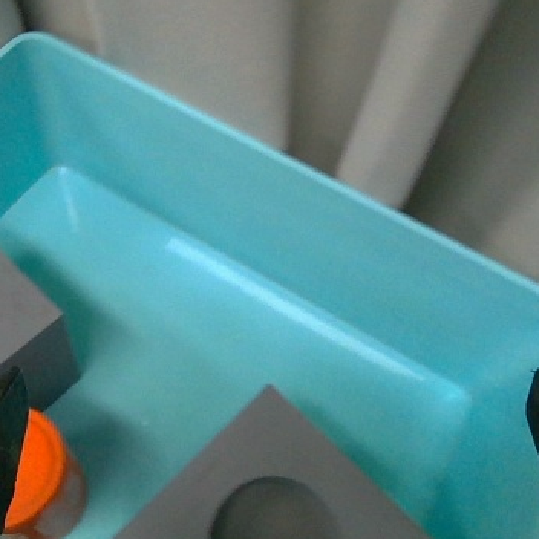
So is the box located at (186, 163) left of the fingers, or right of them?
left
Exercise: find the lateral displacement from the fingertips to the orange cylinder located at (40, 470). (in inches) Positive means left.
+2.9
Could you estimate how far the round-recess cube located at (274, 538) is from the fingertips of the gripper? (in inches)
6.3
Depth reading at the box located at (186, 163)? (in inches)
13.1
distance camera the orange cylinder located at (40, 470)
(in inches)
9.0
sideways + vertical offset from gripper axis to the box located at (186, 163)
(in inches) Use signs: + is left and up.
[+1.0, -2.2]
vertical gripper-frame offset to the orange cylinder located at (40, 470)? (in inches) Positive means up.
-4.6
